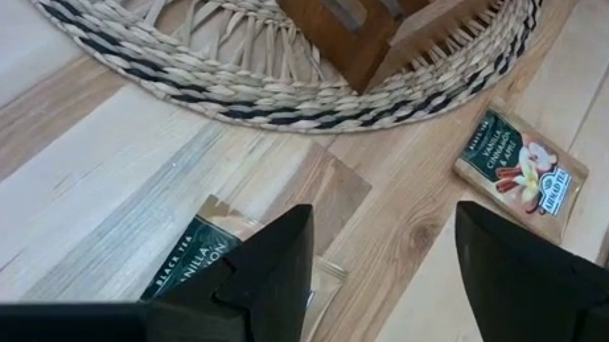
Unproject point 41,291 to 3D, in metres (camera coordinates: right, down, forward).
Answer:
(-0.106, 0.048, 0.187)

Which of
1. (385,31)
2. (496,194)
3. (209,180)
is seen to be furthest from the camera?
(496,194)

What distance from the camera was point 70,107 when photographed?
8.41 inches

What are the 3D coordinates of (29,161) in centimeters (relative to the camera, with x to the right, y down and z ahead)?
(-12.1, -0.4, 20.3)

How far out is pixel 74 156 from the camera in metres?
0.207

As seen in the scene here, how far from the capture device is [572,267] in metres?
0.067

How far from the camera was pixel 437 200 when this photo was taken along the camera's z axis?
0.231 metres

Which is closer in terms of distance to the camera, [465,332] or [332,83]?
[465,332]

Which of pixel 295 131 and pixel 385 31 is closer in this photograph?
pixel 385 31

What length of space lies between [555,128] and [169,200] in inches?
9.30

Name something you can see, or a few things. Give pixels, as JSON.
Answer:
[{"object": "cream vanilla sachet", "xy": [205, 260]}]

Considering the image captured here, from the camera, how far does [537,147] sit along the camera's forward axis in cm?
25.1

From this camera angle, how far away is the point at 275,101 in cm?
23.0

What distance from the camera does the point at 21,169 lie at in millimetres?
201

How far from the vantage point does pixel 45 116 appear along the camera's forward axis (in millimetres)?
210

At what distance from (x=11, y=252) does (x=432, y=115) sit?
0.214 metres

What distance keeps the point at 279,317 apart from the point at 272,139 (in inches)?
6.15

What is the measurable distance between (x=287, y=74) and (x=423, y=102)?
0.081 meters
